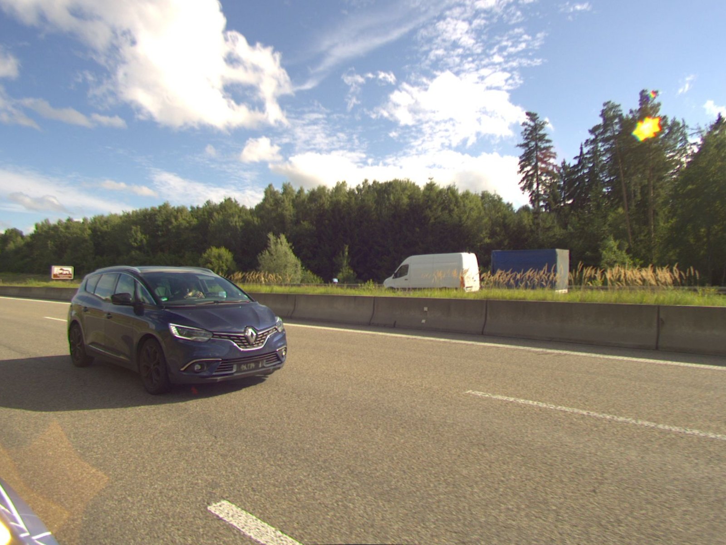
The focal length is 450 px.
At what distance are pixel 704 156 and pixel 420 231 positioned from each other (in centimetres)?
3432

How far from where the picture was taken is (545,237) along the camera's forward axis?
60.7 meters

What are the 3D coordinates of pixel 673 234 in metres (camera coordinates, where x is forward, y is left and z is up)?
(50.92, -34.99, 4.16)

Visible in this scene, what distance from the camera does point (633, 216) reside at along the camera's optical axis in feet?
200

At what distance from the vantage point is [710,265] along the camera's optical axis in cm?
4723

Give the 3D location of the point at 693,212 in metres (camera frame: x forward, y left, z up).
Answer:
(47.67, -34.84, 6.18)

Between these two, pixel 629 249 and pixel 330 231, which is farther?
pixel 330 231

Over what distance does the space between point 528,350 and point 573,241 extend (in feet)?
206

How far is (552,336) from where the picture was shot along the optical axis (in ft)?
31.5

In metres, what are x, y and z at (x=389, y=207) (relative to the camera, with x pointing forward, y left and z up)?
(70.72, -4.11, 9.89)

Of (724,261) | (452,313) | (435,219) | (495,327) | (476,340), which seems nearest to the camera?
(476,340)

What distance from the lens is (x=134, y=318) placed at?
286 inches

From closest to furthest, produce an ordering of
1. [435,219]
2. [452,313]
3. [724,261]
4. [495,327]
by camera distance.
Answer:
[495,327] < [452,313] < [724,261] < [435,219]

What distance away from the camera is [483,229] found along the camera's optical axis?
63.3 metres

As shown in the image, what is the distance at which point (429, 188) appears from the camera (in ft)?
222

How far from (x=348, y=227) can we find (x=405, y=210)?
989 cm

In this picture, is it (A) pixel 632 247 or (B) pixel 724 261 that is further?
(A) pixel 632 247

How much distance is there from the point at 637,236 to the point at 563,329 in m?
61.4

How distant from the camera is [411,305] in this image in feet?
40.1

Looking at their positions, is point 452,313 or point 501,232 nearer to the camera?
point 452,313

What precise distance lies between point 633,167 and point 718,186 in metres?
17.7

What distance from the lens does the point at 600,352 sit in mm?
8239

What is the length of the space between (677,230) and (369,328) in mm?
52369
